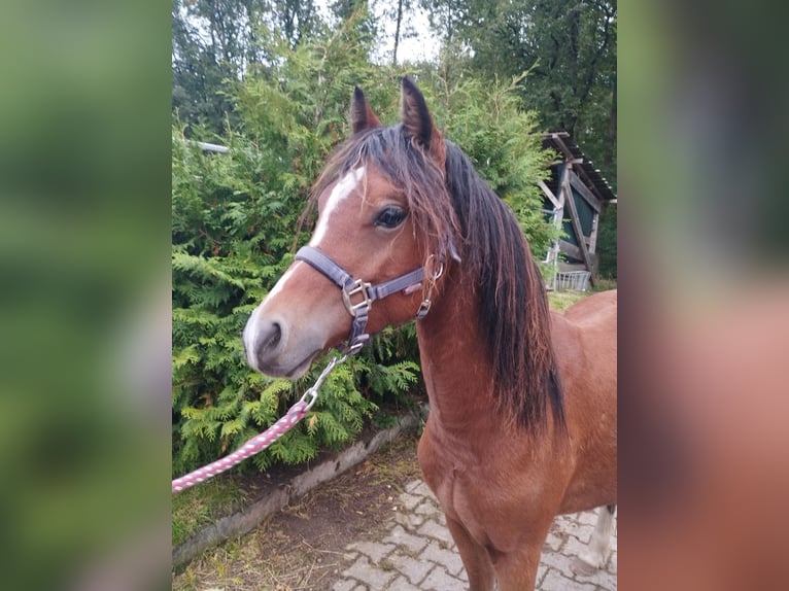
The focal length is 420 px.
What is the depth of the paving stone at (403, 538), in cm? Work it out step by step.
Opposite edges: (388, 533), (423, 550)
True size: about 21.5 cm
Apparent size = sqrt((423 - 388)^2 + (550 - 533)^2) = 39 px
Depth = focal length * true size / apparent size = 420 * 21.5 / 39 = 231.5 cm
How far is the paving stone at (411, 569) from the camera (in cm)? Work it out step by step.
Opposite edges: (391, 555), (424, 578)
True size: about 20.3 cm
Apparent size = sqrt((424 - 391)^2 + (578 - 555)^2) = 40 px
Depth = focal length * true size / apparent size = 420 * 20.3 / 40 = 213.2 cm
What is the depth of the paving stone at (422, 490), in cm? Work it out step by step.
Opposite edges: (405, 488), (434, 494)
True size: about 19.1 cm
Apparent size = sqrt((434 - 405)^2 + (494 - 488)^2) = 30 px
Depth = focal length * true size / apparent size = 420 * 19.1 / 30 = 267.4 cm
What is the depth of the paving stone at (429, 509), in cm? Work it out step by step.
Opposite edges: (413, 511), (440, 511)
True size: about 16.7 cm
Apparent size = 440 - 413 = 27 px
Depth = focal length * true size / apparent size = 420 * 16.7 / 27 = 259.8 cm
